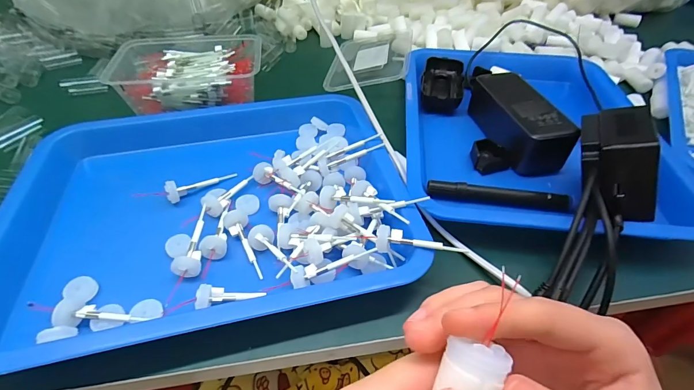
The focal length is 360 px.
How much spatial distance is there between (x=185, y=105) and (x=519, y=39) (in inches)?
20.07

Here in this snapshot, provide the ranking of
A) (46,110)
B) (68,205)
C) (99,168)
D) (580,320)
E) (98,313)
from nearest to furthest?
(580,320) → (98,313) → (68,205) → (99,168) → (46,110)

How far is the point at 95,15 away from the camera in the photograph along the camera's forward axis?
0.53 m

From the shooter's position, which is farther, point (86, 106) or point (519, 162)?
point (86, 106)

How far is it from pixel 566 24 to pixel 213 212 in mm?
615

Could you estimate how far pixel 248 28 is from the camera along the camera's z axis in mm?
596

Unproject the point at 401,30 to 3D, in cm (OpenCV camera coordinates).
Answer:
(8.9, -27.1, 58.5)

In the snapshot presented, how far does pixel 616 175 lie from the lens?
0.28 meters

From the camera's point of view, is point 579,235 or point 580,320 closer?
point 580,320

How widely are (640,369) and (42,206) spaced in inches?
16.72

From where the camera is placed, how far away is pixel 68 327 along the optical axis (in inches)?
9.35

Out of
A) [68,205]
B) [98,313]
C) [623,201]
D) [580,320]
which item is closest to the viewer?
[580,320]

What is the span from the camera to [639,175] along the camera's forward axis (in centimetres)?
27.4

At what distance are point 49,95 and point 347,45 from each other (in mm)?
426

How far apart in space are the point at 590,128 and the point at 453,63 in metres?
0.24

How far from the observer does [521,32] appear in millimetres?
573

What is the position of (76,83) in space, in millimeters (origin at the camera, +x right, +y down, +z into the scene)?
(-365, -150, 481)

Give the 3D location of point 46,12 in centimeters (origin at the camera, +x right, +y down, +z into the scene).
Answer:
(-44.3, -26.8, 52.4)

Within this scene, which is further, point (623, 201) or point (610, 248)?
point (623, 201)

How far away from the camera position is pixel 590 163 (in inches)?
11.15

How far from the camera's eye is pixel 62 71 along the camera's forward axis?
528 millimetres

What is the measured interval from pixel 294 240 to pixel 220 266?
0.06 meters

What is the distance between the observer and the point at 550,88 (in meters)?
0.50
